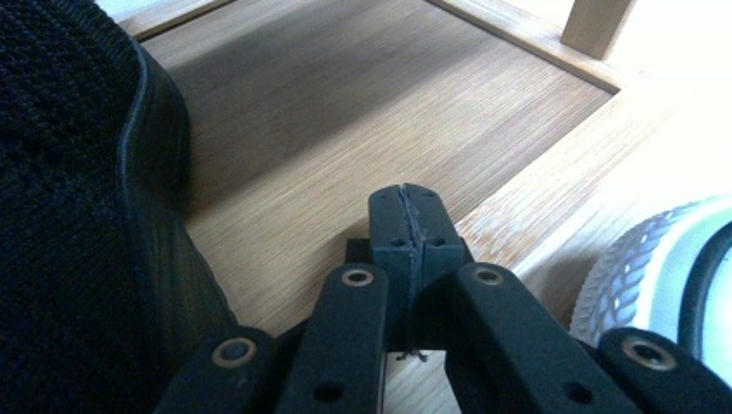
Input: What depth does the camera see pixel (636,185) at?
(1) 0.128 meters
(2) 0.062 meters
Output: (1)
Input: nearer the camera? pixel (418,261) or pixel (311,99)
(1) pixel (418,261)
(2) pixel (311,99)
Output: (1)
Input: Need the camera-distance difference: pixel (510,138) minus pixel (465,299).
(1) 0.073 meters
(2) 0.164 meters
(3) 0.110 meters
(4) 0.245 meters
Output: (1)
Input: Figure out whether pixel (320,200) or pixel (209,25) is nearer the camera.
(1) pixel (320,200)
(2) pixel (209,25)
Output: (1)
